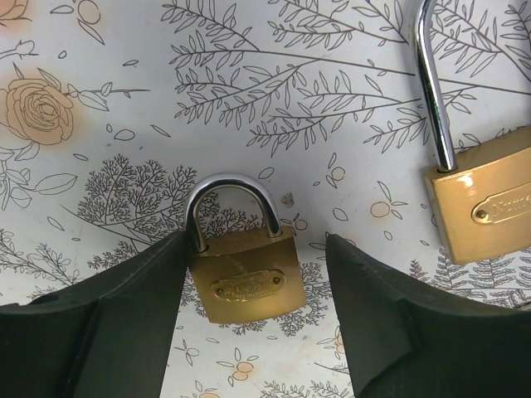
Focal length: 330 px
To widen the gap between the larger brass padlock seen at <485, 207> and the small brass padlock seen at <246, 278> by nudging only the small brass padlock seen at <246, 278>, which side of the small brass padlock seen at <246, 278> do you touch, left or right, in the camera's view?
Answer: Right
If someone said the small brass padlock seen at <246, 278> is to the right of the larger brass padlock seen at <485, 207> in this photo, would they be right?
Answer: No
